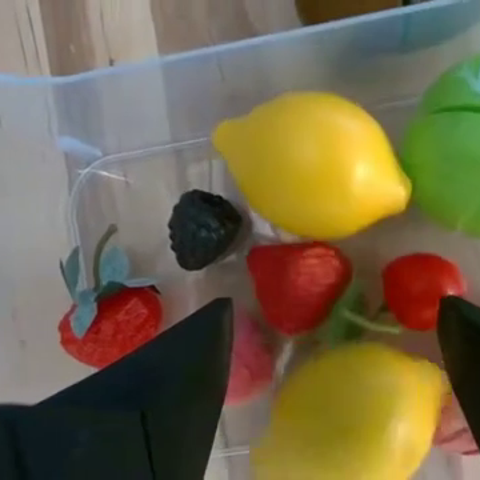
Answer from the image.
Q1. If this photo were printed on thin paper and viewed through the back against a light, would the yellow lemon appear to the left or right of the dark berry?
Options: right | left
A1. left

Q2. If you stood opposite the camera facing the lens, which side is the yellow lemon on, left or right?
Options: right | left
A2. left

Q3. Moving your eyes downward from the top of the picture, which do you hit first: the yellow lemon or the dark berry?
Options: the dark berry | the yellow lemon
A3. the dark berry

Q4. Scanning this photo from bottom to top, which do you reach first, the yellow lemon or the dark berry?
Options: the yellow lemon | the dark berry
A4. the yellow lemon

Q5. To place a caption next to the dark berry outside the gap between the dark berry and the gripper, should it sit to the left or right of the dark berry?
Options: left | right
A5. left

